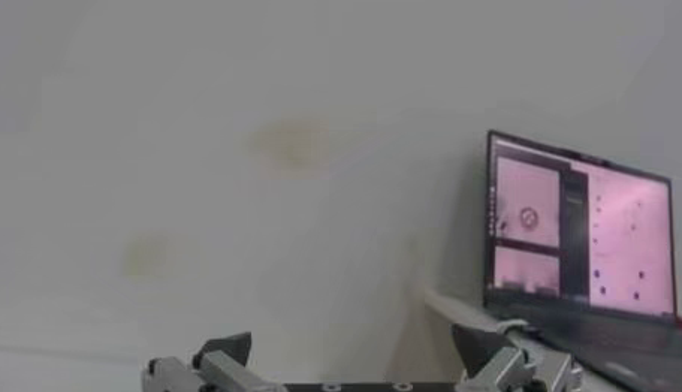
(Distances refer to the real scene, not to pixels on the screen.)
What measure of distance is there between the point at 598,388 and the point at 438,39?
1.709 feet

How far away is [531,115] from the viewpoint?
800 millimetres

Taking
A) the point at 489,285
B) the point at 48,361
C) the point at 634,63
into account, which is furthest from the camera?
the point at 634,63

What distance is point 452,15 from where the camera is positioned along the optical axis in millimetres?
754

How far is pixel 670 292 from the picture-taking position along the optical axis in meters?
0.774

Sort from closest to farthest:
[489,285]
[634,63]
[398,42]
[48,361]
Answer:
[48,361] < [489,285] < [398,42] < [634,63]

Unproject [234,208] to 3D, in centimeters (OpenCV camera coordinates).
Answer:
(-14.6, 1.8, 67.0)

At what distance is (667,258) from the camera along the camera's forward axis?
793 mm

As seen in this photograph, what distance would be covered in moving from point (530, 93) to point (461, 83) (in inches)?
4.88

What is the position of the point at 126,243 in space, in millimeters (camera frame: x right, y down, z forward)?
(-278, 61, 630)

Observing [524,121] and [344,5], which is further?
[524,121]

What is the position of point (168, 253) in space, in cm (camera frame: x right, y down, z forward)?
(-22.9, 7.7, 64.5)

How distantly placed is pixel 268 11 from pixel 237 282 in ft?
1.211

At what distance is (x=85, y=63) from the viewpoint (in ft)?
2.017

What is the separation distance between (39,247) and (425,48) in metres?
0.591

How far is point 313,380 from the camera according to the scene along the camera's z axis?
70.4 centimetres

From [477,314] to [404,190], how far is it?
0.692 ft

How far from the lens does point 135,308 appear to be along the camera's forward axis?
0.632m

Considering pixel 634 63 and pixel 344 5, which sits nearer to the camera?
pixel 344 5

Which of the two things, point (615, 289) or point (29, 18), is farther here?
point (615, 289)

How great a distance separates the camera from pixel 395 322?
74.3 centimetres

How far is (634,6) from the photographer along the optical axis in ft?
2.790

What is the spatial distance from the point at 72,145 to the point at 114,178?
0.063 metres
